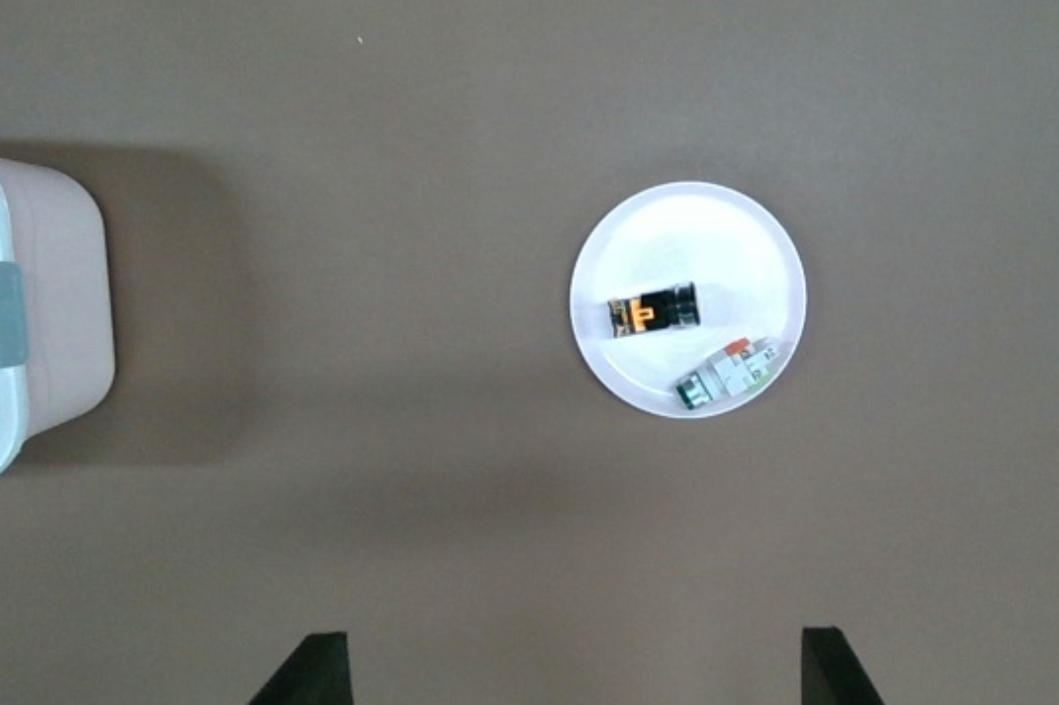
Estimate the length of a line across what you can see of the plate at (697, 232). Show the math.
Physical size ≈ 18.4 cm
Edge pixels: (571, 300), (804, 300)
Size in pixels = 804 - 571 = 233 px
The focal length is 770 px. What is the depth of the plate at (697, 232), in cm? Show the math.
Depth = focal length · physical size / size in pixels = 770 · 18.4 / 233 = 60.8 cm
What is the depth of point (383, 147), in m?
0.598
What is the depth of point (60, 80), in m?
0.591
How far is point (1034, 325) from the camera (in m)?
0.616
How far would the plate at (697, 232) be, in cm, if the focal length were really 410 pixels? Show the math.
Depth = focal length · physical size / size in pixels = 410 · 18.4 / 233 = 32.4 cm
